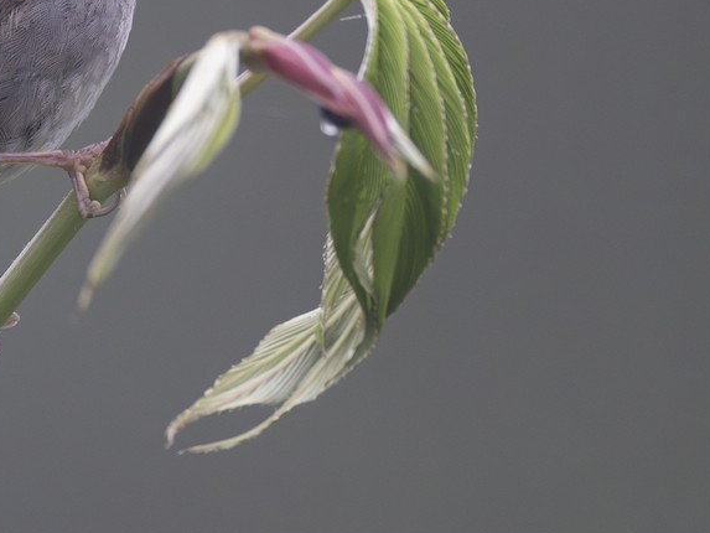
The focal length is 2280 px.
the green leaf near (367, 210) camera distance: 30.3 centimeters
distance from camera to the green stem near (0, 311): 32.2 centimeters
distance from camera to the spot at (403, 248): 30.8 centimeters
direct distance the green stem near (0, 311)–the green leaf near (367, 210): 5.5 centimeters
